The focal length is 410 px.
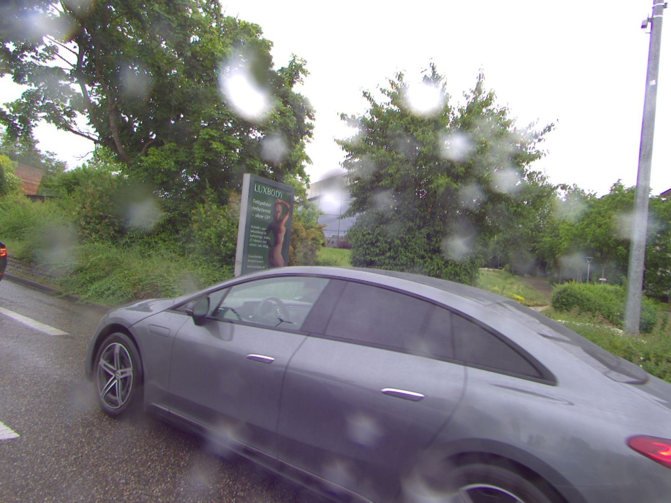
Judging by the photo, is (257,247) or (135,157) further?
(135,157)

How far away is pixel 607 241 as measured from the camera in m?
36.0

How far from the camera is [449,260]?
295 inches

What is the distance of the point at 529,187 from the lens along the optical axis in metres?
6.92

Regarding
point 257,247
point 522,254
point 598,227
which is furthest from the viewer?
point 522,254

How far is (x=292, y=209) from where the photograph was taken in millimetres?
9302

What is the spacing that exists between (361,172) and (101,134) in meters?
8.75

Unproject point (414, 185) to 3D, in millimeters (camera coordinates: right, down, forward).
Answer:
(1539, -1235, 8045)

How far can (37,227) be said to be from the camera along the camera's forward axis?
55.0 ft

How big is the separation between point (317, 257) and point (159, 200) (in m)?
4.30

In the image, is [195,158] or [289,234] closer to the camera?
[289,234]

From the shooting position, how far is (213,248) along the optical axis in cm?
980

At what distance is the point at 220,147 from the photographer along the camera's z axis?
10031 mm

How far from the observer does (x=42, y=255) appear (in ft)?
37.1

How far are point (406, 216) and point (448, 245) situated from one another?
93cm

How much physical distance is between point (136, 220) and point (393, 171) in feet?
24.9

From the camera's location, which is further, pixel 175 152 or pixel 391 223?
pixel 175 152

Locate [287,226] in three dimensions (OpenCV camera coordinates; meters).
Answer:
(-1.05, -0.53, 9.22)

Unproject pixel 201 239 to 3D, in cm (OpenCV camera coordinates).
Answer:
(-323, -26, 1010)

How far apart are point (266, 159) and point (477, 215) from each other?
7.91m

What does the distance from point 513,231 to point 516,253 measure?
7261 centimetres

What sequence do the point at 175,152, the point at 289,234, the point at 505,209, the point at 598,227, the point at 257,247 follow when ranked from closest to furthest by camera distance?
the point at 505,209 → the point at 257,247 → the point at 289,234 → the point at 175,152 → the point at 598,227

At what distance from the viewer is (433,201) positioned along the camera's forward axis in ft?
23.2
